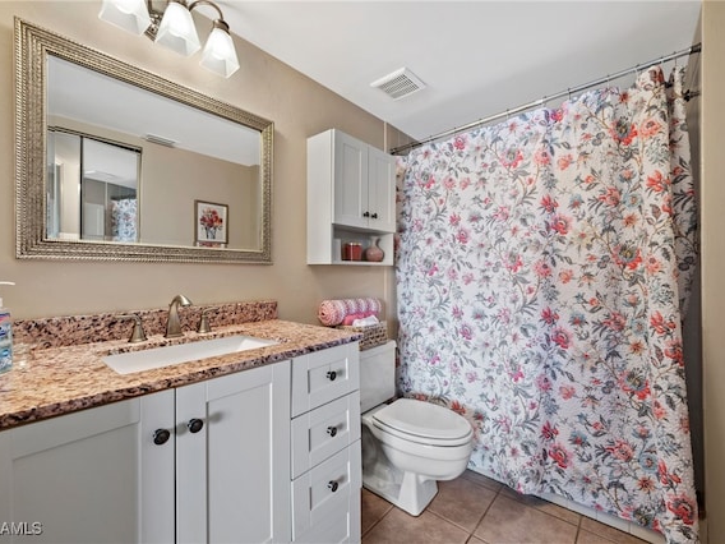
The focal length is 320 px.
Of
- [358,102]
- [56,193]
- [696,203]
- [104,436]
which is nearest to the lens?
[104,436]

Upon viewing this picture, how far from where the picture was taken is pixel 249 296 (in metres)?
1.55

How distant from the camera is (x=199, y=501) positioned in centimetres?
83

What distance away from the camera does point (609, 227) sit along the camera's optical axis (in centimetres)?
145

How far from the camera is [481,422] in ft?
5.94

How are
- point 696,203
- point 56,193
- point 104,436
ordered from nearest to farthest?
point 104,436 → point 56,193 → point 696,203

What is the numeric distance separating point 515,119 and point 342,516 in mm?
2002

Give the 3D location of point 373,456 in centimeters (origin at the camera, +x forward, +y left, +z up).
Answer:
(180, -6, -104)

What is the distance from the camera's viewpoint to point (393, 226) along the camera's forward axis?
2.05 metres

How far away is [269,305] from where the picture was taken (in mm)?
1595

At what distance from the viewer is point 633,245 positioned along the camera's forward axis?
1393 mm

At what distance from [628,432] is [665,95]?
146 cm

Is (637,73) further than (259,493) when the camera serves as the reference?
Yes

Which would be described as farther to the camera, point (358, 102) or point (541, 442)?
point (358, 102)

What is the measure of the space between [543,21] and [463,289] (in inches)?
50.8

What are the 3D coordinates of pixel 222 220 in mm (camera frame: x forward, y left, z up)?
(1452, 633, 234)

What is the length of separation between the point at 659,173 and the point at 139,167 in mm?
2035

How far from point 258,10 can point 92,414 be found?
1.57 m

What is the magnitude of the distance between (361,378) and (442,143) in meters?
1.46

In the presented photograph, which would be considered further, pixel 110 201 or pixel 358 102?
pixel 358 102

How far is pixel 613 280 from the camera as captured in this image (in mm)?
1447

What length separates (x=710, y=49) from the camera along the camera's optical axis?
115cm

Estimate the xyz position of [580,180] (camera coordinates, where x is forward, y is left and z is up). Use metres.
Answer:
(1.50, -1.02, 0.43)
